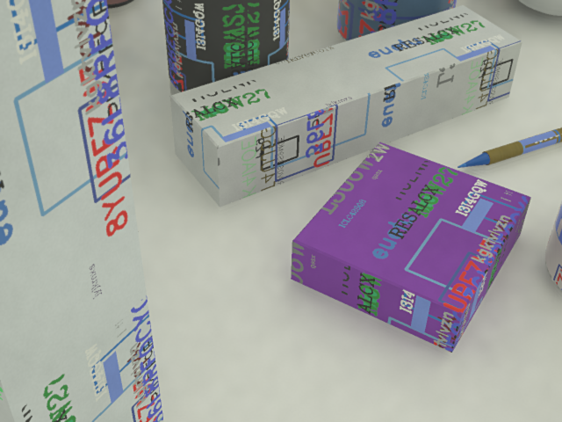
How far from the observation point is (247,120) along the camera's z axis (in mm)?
391

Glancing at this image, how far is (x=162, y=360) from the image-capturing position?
0.33m

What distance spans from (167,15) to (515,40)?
192 mm

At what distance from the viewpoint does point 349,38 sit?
1.676 feet

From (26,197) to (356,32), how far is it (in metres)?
0.34

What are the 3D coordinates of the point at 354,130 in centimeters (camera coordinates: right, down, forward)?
(3.8, -4.2, 42.0)

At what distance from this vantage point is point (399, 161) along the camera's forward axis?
1.278 ft

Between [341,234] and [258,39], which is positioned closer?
[341,234]

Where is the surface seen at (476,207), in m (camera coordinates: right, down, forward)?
(0.088, -0.002, 0.365)

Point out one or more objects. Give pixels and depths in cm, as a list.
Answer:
- box (339, 101): 40.4 cm

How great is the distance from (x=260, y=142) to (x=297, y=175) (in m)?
0.04

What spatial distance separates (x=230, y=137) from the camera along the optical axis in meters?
0.38

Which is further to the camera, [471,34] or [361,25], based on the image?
[361,25]

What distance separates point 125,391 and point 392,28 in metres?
0.28

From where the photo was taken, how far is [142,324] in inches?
10.31

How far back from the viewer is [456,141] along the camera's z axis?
1.459 feet

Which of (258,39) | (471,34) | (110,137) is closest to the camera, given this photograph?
(110,137)

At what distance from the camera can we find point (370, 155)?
393 mm
